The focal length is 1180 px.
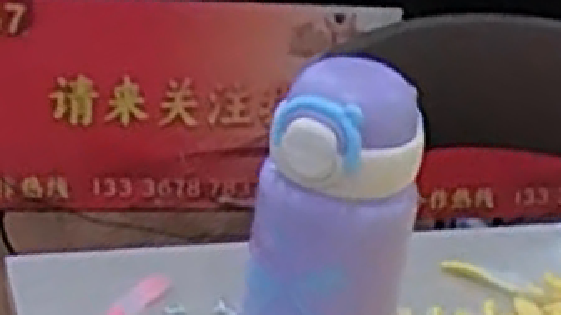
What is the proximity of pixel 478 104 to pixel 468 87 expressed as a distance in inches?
1.05

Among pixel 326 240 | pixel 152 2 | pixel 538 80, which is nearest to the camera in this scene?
pixel 326 240

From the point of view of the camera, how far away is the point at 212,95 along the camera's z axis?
153.3 centimetres

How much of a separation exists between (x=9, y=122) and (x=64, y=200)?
134 millimetres

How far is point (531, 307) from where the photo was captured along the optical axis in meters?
0.732

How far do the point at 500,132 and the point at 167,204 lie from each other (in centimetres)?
52.2

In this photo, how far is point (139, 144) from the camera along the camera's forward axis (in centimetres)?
155.0

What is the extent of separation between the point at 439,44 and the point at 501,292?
46.3 centimetres

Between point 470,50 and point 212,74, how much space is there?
443 mm

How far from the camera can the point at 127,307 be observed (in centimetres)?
68.1

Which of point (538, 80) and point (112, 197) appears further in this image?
point (112, 197)

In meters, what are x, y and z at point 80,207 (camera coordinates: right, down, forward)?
(-0.270, 0.068, 1.585)

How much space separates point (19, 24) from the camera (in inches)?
57.76

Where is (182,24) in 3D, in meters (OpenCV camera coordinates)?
(-0.121, -0.166, 1.466)

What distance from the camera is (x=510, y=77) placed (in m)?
1.203

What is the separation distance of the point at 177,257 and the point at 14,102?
0.810 metres

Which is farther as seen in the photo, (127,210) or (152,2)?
(127,210)

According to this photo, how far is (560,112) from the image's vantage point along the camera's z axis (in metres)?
1.236

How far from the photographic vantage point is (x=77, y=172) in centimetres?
154.7

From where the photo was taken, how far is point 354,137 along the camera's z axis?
511 millimetres

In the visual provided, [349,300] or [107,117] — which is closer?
[349,300]

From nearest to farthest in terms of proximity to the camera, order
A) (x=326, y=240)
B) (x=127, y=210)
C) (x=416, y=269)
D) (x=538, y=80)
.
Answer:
(x=326, y=240)
(x=416, y=269)
(x=538, y=80)
(x=127, y=210)

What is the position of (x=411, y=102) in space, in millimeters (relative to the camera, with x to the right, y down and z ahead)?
(61, -26, 557)
